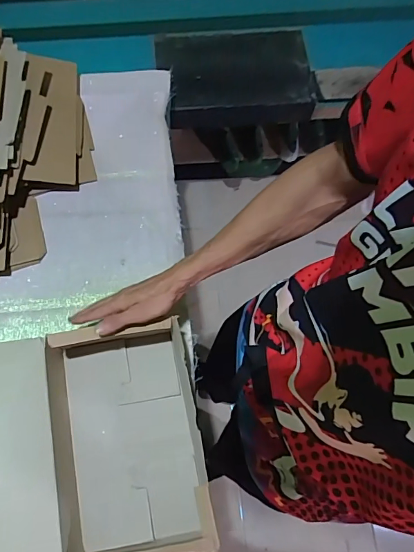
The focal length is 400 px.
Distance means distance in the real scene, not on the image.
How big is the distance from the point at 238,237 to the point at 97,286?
325 millimetres

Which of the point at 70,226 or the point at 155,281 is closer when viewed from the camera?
the point at 155,281

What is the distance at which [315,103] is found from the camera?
1082 mm

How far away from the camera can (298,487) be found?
490 millimetres

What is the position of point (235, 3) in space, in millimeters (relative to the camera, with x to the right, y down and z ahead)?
(72, -761, 1200)

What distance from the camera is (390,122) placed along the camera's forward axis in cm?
35.3

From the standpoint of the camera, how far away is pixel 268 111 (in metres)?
1.075

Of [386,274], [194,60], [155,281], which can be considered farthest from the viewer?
[194,60]

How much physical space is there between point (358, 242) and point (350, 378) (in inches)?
4.34

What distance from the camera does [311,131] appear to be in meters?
1.436

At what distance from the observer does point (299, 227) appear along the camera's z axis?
505 millimetres

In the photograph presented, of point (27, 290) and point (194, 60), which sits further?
point (194, 60)

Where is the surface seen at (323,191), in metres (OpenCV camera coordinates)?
(0.125, -0.091, 0.465)

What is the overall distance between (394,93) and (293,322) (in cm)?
21.1

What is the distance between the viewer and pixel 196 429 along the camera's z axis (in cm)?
55.5

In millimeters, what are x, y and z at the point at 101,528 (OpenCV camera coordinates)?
(-157, 379, 566)

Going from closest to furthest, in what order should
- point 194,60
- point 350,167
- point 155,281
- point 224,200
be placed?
point 350,167
point 155,281
point 194,60
point 224,200

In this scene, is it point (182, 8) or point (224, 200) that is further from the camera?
point (224, 200)

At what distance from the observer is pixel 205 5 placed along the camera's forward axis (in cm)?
119.6

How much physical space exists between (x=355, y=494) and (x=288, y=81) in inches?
38.76

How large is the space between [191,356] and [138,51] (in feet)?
3.033

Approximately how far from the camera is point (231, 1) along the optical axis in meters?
1.204

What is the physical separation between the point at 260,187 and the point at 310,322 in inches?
55.61
